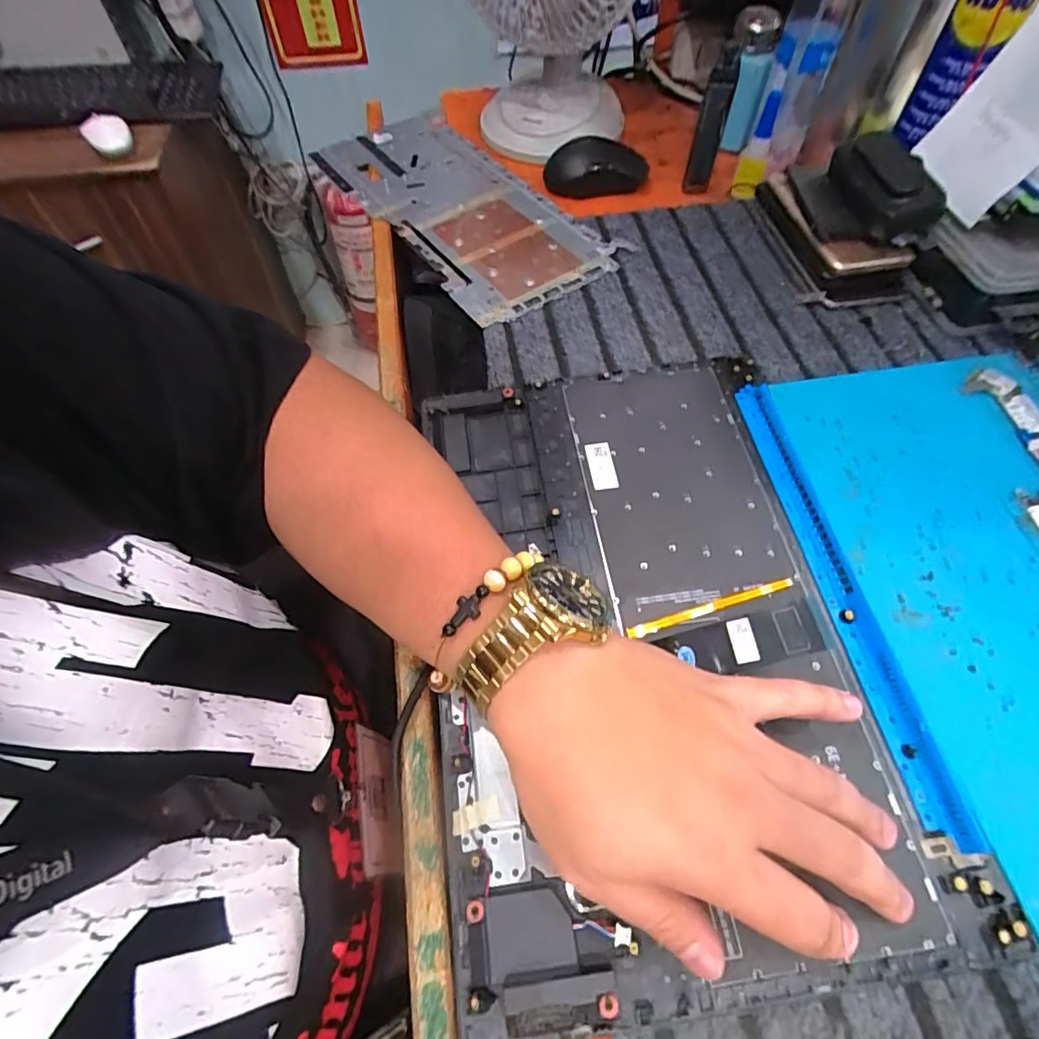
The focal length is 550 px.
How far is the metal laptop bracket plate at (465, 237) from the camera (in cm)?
53.8
